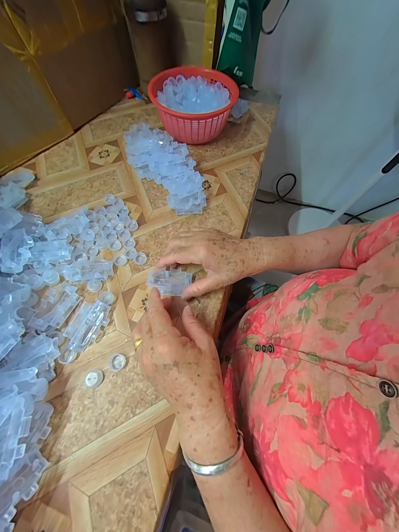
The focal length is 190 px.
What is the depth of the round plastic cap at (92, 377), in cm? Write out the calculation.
Opposite edges: (84, 379), (103, 379)
True size ~ 2.4 cm
Apparent size = 103 - 84 = 19 px
Depth = focal length * true size / apparent size = 190 * 2.4 / 19 = 24.0 cm
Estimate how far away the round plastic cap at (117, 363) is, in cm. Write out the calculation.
Opposite edges: (117, 353), (117, 371)
True size ~ 2.4 cm
Apparent size = 371 - 353 = 18 px
Depth = focal length * true size / apparent size = 190 * 2.4 / 18 = 25.3 cm
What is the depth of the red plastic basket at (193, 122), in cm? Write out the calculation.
Opposite edges: (148, 95), (239, 95)
True size ~ 21.3 cm
Apparent size = 239 - 148 = 91 px
Depth = focal length * true size / apparent size = 190 * 21.3 / 91 = 44.5 cm
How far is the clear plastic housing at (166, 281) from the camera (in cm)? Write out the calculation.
Opposite edges: (146, 280), (192, 282)
True size ~ 7.2 cm
Apparent size = sqrt((192 - 146)**2 + (282 - 280)**2) = 46 px
Depth = focal length * true size / apparent size = 190 * 7.2 / 46 = 29.7 cm
